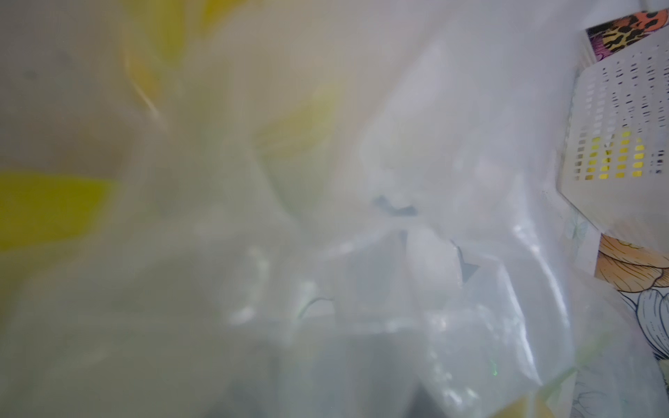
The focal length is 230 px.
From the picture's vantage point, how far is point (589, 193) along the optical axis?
1.041 ft

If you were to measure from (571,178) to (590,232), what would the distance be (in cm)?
20.6

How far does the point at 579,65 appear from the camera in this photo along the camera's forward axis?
0.377 m

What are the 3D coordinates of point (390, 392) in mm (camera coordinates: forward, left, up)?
(67, -18, -51)

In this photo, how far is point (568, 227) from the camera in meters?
0.390

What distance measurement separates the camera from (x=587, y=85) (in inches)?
13.82

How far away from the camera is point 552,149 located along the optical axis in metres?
0.339

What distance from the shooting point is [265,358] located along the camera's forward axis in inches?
2.87

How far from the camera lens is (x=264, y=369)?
7.0 cm

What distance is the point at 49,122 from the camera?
0.086 metres

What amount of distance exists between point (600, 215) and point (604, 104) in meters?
0.159

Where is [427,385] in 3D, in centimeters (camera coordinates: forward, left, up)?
(21.3, -9.1, -15.6)

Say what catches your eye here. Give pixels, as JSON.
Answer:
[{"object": "white mesh basket", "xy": [615, 108]}]
